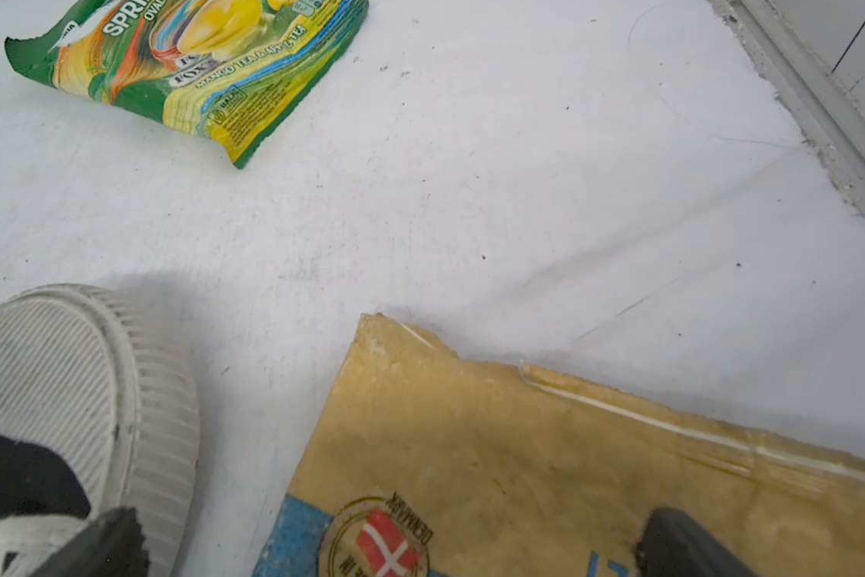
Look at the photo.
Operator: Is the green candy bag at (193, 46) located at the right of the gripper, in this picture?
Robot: no
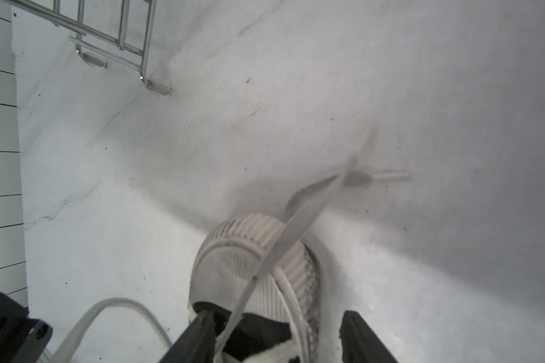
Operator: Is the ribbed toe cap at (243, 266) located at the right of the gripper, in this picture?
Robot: no
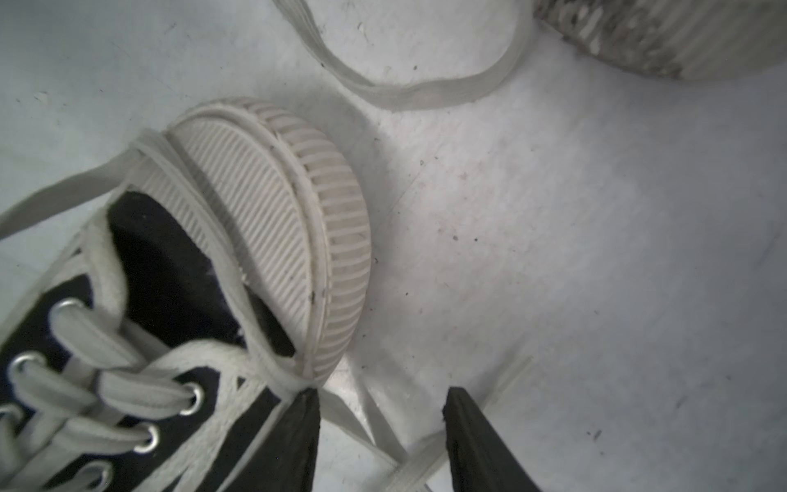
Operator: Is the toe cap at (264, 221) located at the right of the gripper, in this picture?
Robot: no
